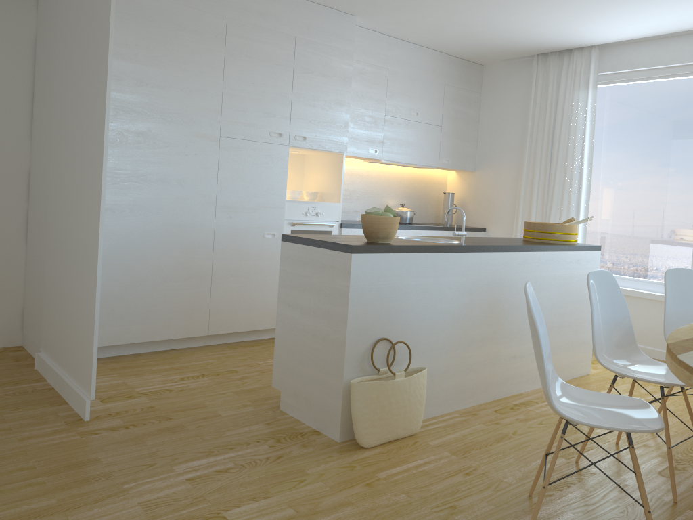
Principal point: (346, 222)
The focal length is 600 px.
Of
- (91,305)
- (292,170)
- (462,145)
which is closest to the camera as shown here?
(91,305)

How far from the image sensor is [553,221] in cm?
568

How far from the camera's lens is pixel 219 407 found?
322 cm

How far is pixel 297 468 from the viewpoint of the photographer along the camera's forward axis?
2566mm

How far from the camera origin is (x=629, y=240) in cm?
533

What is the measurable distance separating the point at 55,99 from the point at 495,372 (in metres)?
3.11

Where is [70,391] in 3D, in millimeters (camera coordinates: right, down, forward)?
(-1439, 879, 3118)

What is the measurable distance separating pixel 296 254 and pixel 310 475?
3.68ft

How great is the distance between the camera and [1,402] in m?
3.09

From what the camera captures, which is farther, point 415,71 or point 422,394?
point 415,71

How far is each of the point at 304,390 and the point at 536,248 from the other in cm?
176

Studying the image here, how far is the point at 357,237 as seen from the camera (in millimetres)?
3379

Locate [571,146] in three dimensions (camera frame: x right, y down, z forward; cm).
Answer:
(210, -71, 559)

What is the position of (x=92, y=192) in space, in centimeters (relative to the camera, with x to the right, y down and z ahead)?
(-127, -15, 299)

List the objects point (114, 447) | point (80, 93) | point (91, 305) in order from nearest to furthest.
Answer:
point (114, 447), point (91, 305), point (80, 93)

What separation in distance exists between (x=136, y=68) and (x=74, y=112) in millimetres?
768

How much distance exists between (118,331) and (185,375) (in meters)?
0.60

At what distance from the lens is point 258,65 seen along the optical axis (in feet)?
14.7

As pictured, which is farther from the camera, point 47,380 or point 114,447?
point 47,380

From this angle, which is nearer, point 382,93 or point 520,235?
point 382,93

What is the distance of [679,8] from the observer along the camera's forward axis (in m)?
4.34

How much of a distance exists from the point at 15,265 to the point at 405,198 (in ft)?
12.3

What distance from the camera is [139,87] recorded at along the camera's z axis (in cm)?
393
